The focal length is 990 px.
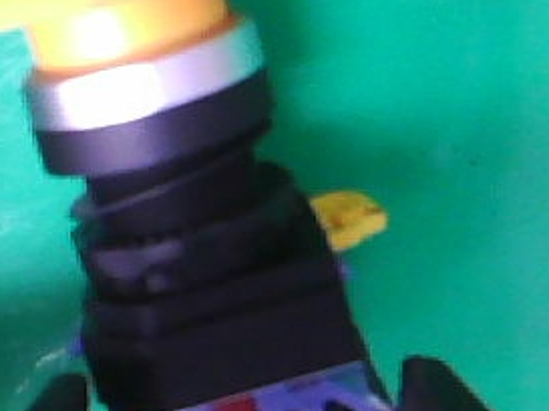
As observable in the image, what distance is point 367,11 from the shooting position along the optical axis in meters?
0.142

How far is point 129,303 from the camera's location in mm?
111

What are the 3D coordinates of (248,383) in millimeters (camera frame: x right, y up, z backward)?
(-3, -20, -114)

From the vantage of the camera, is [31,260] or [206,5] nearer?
[206,5]

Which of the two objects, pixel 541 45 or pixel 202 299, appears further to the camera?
pixel 541 45

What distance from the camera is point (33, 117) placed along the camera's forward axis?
11.1 centimetres

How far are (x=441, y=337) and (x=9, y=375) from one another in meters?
0.067

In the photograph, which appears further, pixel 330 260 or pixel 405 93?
pixel 405 93

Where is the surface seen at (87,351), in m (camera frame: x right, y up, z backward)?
(-0.022, -0.017, -0.117)

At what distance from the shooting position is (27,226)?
0.144 meters

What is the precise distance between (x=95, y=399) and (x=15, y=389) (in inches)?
1.51

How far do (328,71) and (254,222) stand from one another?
0.040 metres

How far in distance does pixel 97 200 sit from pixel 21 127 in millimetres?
34

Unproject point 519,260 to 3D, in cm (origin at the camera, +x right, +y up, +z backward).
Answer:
(3.8, -0.9, -15.6)

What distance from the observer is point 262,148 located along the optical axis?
0.476 feet

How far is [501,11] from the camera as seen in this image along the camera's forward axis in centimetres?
14.4

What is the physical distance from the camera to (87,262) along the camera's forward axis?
0.114m

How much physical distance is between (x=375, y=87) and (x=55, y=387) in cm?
6.5

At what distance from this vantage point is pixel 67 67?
106 millimetres

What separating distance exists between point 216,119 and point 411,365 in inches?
1.43

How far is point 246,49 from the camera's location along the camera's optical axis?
11.0 cm
